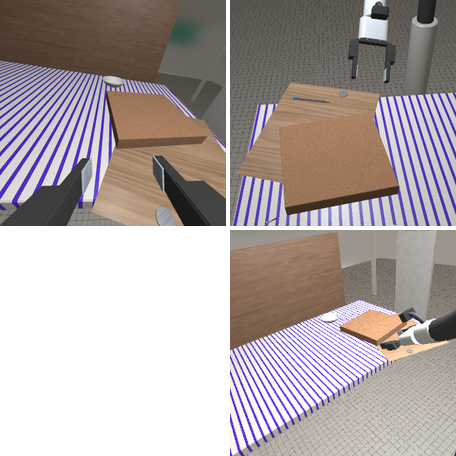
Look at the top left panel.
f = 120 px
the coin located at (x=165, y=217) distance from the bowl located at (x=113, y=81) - 19.0 in
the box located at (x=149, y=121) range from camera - 11.0 in
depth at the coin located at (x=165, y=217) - 6.0 in
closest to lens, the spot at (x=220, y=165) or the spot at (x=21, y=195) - The spot at (x=21, y=195)
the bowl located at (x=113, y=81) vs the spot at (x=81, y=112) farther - The bowl located at (x=113, y=81)
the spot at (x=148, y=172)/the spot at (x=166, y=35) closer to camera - The spot at (x=148, y=172)
